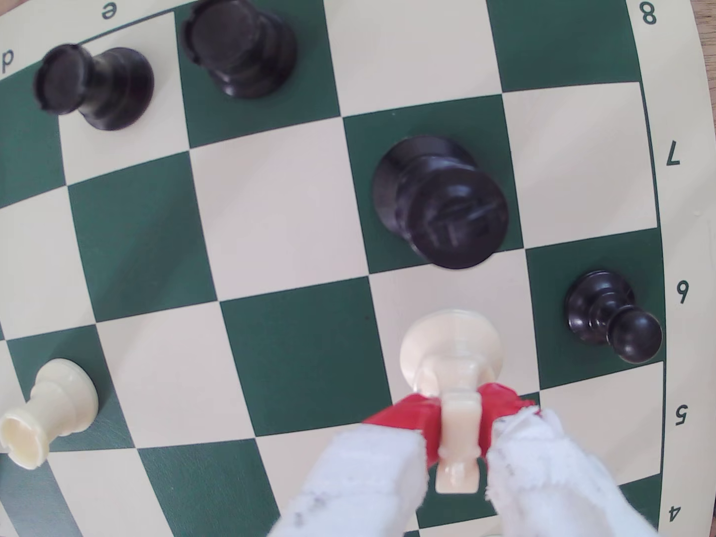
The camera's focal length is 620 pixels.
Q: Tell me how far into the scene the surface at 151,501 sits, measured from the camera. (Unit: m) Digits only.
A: 0.159
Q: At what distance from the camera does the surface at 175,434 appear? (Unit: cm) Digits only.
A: 15.4
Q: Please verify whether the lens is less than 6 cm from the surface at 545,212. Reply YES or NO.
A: NO
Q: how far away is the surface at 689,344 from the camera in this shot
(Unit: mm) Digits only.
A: 147
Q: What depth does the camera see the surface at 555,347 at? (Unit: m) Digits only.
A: 0.147
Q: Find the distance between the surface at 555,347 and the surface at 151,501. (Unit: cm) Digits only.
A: 12.3
